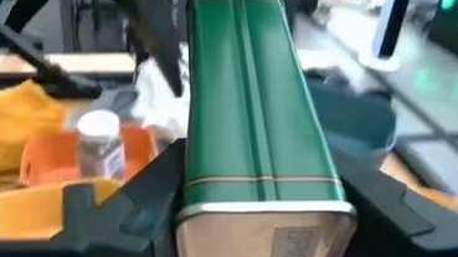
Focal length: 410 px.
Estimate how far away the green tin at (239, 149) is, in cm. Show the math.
True span ~ 2.9 cm
Endpoints: (185, 149), (329, 149)
Span in pixels = 329 - 185 = 144 px
Distance = focal length * true span / span in pixels = 410 * 2.9 / 144 = 8.3 cm
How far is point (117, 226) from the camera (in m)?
0.062
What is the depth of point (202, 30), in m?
0.111
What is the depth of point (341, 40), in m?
4.277
